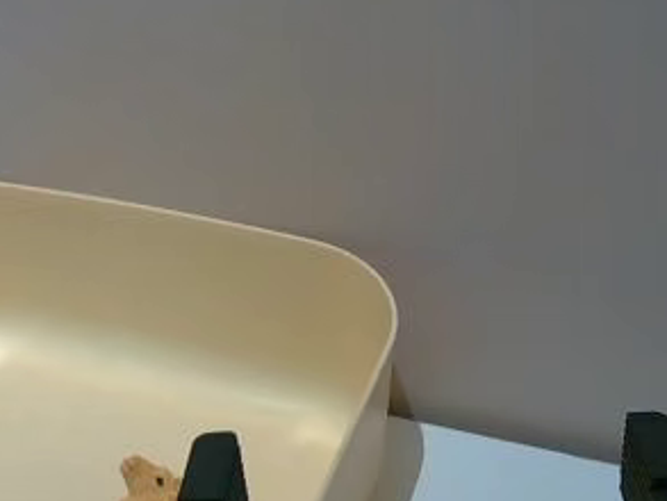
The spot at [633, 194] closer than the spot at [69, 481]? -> yes
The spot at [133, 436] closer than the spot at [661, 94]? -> no
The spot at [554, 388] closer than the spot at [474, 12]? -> no
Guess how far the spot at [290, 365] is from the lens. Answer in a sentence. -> I'd say 0.36 m.
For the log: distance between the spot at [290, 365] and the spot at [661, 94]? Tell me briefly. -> roughly 0.18 m
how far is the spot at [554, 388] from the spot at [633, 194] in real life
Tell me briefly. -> Straight line: 0.09 m.
